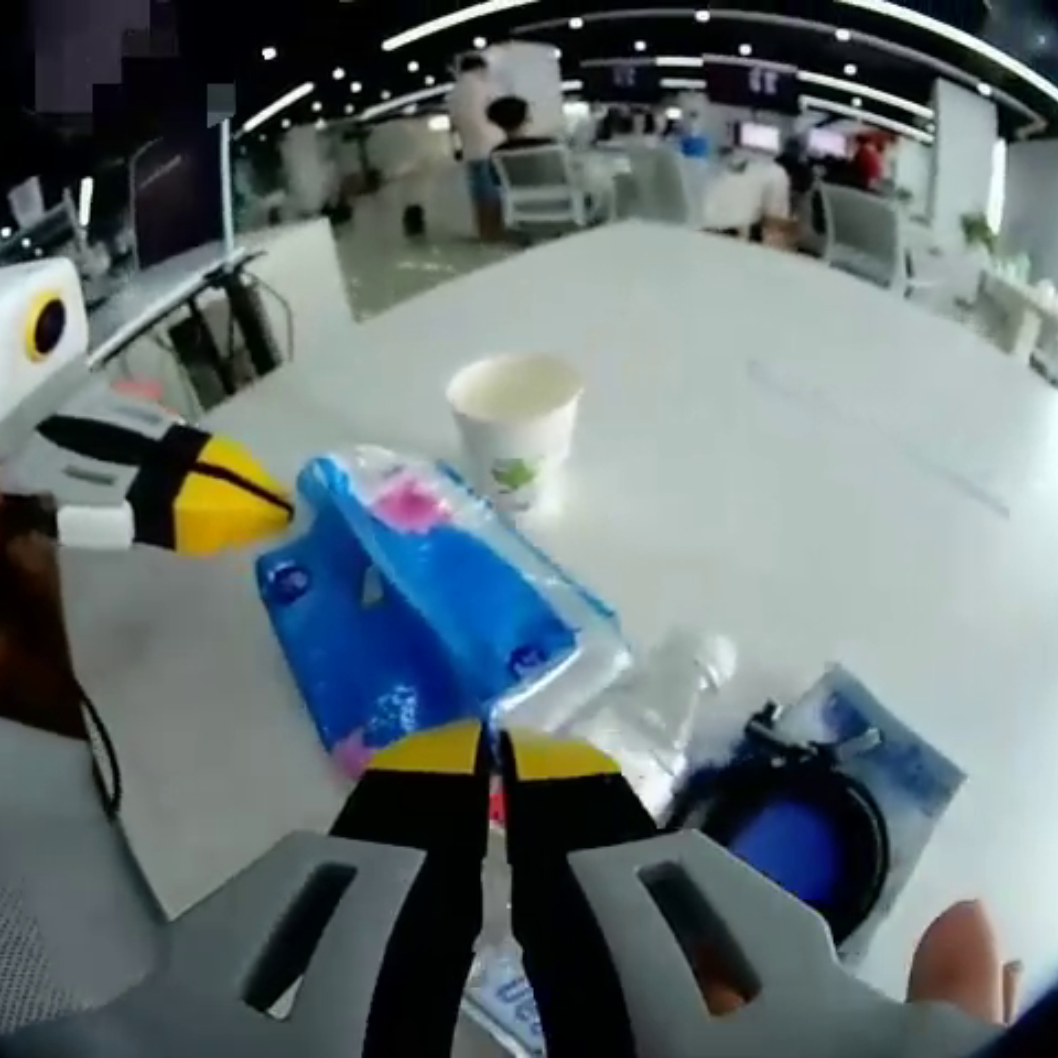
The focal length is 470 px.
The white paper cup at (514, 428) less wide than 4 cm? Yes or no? No
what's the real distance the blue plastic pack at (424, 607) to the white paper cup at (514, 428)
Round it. ~11 cm
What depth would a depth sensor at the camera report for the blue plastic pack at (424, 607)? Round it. ~14 cm
